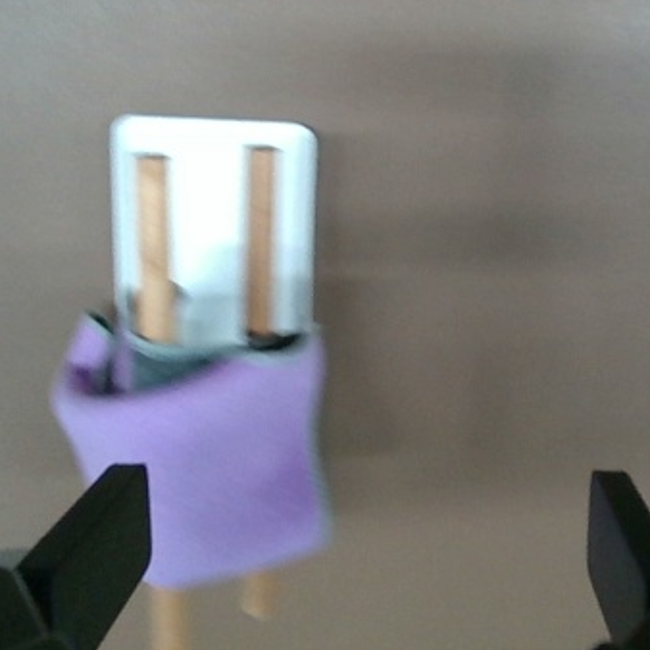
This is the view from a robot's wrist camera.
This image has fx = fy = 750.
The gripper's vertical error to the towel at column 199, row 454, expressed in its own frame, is 5 centimetres down.
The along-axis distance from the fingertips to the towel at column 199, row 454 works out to 15 centimetres.
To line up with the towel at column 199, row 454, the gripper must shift left.
